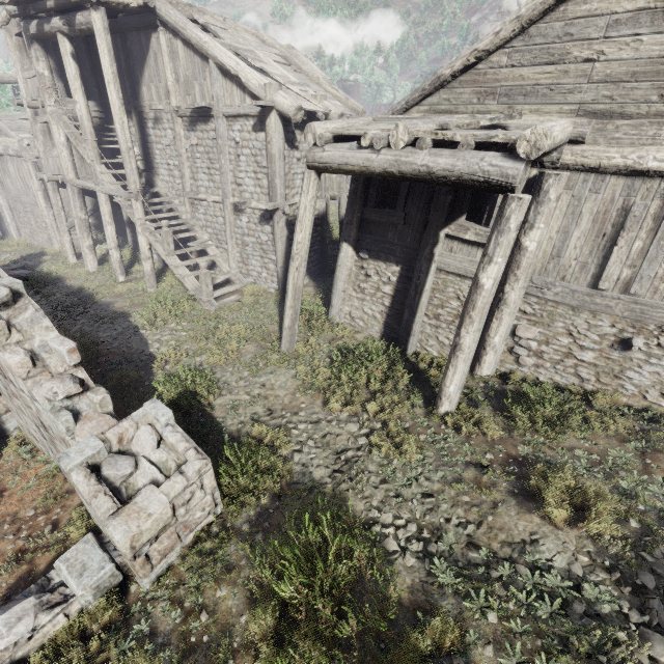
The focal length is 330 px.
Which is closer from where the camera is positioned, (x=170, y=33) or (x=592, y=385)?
(x=592, y=385)

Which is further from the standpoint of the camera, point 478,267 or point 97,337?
point 97,337

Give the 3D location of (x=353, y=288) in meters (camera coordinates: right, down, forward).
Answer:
(0.67, -1.35, 10.38)

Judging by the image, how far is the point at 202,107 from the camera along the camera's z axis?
37.7 feet

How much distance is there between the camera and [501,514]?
4.82 m

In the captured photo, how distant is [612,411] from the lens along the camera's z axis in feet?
21.7

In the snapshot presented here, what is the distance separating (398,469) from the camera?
578cm

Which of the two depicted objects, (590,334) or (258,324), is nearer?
(590,334)

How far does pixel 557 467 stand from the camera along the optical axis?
200 inches

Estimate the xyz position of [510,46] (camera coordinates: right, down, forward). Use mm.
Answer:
(3458, -5522, 6414)

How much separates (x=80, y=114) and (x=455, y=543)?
671 inches

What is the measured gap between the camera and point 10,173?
18.7 m

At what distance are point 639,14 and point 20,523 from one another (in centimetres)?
1316

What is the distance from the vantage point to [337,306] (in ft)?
34.8

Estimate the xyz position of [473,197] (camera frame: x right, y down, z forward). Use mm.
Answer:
(4016, -3810, 9414)

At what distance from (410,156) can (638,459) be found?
21.1 feet

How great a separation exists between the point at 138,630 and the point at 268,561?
1.61 meters

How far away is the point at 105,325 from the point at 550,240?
1346 cm

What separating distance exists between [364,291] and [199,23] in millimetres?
11952

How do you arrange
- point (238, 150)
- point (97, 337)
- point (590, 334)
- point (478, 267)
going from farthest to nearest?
1. point (238, 150)
2. point (97, 337)
3. point (590, 334)
4. point (478, 267)

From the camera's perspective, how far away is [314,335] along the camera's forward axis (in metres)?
10.4

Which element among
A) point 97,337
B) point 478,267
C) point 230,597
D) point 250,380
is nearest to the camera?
point 230,597

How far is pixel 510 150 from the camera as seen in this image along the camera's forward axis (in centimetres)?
520
